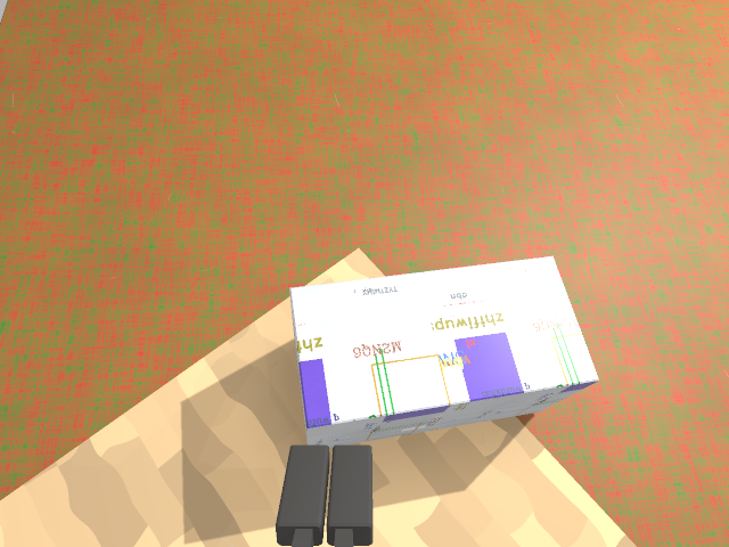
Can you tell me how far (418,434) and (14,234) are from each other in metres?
0.30

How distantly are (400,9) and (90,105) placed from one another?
0.29 m

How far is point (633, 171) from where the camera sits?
1.402ft

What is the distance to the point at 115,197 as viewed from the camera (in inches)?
14.69

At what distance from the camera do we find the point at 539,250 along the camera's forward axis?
1.264ft

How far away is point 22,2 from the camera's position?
1.478ft

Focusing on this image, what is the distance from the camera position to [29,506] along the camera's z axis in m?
0.28

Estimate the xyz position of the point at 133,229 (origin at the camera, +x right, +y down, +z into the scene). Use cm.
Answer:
(-16.2, -3.1, 36.3)

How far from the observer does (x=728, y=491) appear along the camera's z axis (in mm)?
320

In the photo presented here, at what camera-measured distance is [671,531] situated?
0.31 m

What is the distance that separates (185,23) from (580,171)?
363 mm

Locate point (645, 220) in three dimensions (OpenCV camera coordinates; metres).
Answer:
(0.220, -0.041, 0.406)

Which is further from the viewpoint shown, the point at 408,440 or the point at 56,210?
the point at 56,210

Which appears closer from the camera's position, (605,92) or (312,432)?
(312,432)

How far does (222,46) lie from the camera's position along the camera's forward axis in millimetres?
449

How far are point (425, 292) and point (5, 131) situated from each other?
13.58 inches

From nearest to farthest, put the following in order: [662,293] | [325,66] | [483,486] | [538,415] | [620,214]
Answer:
[483,486], [538,415], [662,293], [620,214], [325,66]
